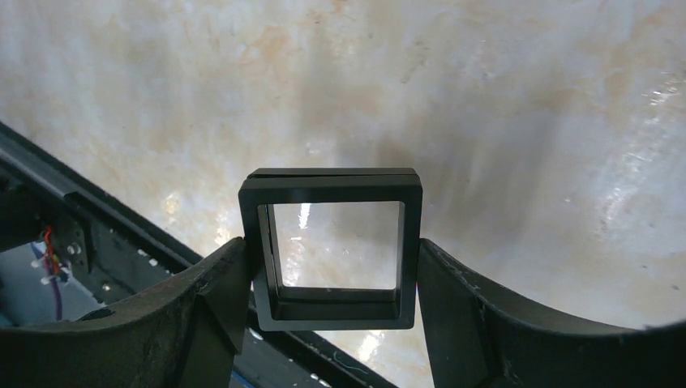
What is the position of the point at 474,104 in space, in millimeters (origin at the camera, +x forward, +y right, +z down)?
(151, 57, -39)

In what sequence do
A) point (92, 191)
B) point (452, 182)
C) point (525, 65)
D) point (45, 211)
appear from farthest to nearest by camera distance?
point (45, 211), point (92, 191), point (452, 182), point (525, 65)

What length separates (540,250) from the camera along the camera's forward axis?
0.157 metres

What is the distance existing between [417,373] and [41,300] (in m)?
0.565

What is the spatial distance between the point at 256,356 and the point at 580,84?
288 millimetres

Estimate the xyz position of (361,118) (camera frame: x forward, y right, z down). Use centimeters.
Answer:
(18.0, 0.9, -3.8)

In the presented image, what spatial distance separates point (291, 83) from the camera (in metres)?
0.193

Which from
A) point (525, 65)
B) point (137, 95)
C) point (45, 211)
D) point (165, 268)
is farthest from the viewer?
point (45, 211)

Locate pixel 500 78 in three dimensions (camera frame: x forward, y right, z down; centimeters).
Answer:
(14.3, 6.5, -4.8)

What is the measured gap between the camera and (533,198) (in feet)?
0.498

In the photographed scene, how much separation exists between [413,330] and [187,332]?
0.513 feet

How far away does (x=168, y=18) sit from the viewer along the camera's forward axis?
222 mm

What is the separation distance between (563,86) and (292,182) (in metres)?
0.110

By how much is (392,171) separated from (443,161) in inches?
1.47

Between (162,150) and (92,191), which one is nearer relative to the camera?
(162,150)

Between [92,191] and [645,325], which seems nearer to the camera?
[645,325]

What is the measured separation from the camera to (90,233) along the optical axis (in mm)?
366

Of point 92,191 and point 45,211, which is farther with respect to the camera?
point 45,211

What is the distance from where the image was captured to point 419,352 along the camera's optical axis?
210 millimetres

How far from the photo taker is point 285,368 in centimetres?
27.8

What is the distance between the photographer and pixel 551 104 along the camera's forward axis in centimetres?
13.8

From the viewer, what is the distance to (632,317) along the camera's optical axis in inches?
5.78

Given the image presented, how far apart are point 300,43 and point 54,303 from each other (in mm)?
537
